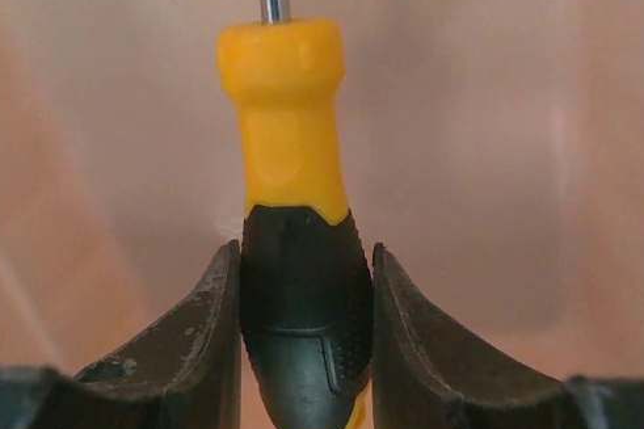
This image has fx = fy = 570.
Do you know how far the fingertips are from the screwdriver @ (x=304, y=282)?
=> 27 mm
